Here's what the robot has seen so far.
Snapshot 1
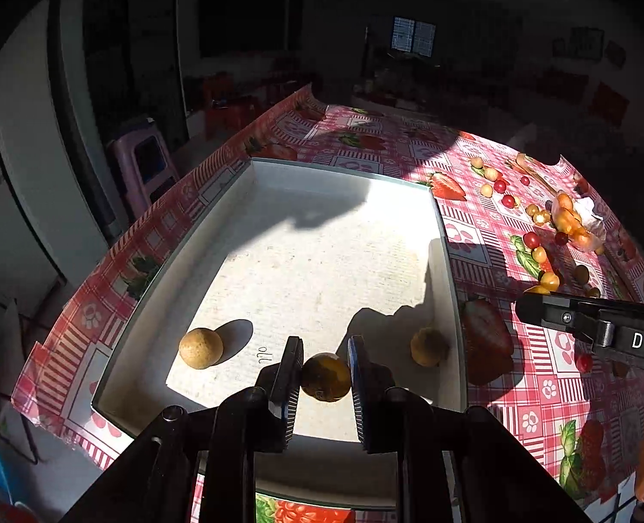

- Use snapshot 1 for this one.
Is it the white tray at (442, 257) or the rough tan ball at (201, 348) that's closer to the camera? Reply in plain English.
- Closer: the rough tan ball
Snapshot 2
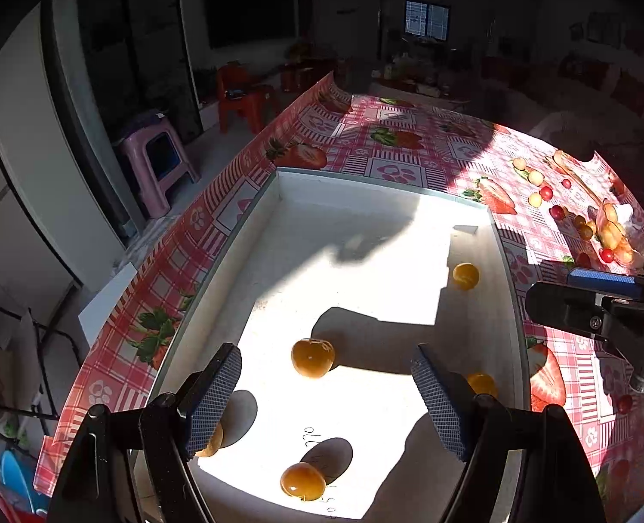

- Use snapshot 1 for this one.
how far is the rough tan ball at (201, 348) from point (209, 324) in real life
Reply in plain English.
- approx 3.8cm
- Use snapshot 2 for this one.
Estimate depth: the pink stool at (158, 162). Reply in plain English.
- The depth is 110.7cm.
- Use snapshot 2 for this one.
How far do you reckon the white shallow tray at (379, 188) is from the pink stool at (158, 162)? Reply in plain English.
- Roughly 132.3cm.
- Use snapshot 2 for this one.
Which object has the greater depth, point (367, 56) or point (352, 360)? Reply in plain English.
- Looks like point (367, 56).
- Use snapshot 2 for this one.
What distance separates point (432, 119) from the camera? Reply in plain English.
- It's roughly 47.1cm from the lens.
